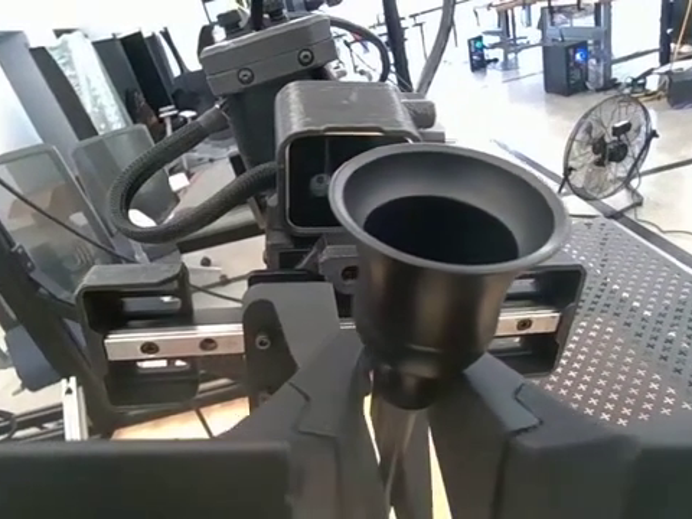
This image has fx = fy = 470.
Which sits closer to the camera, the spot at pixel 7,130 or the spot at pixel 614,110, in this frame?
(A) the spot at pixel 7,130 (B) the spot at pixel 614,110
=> (B)
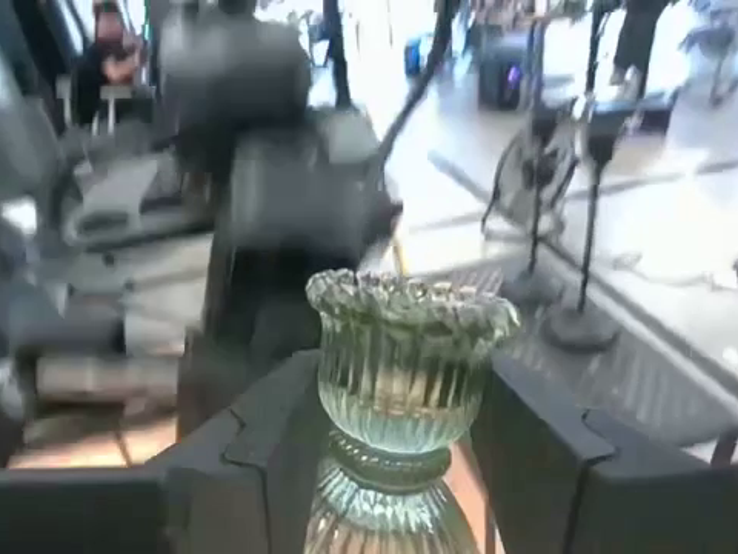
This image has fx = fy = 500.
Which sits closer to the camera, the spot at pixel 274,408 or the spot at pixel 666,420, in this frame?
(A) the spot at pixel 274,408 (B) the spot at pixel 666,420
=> (A)
